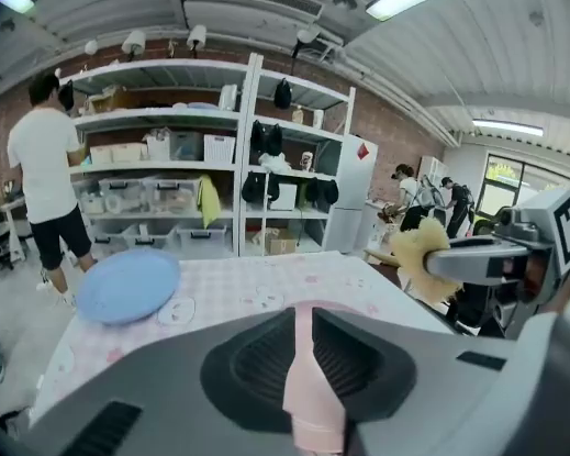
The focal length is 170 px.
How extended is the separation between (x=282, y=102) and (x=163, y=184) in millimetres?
1139

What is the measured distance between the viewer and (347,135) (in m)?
1.48

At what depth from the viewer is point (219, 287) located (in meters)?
0.36

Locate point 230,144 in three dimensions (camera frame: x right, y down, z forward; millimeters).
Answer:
(-452, -672, 1226)

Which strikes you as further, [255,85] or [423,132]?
[423,132]

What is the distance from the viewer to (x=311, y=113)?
1.84 m

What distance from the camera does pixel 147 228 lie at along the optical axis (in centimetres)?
130.7

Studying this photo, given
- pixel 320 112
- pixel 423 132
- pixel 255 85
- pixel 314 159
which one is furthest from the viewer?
pixel 423 132

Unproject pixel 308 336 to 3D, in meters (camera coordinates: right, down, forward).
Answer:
(0.038, 0.194, 0.262)

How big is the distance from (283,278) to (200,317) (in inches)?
8.64

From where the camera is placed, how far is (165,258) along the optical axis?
0.39 m

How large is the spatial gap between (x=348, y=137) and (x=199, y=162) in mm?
1448

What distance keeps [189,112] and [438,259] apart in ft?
5.19

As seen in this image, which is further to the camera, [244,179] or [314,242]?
[314,242]

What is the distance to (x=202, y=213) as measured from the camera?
4.488 ft

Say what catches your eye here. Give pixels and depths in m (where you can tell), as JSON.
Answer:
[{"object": "sponge", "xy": [412, 247], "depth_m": 0.146}, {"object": "person", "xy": [47, 198]}, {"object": "plate", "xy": [316, 407]}]

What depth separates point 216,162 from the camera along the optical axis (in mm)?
1258

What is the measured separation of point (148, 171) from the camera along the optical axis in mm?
1277
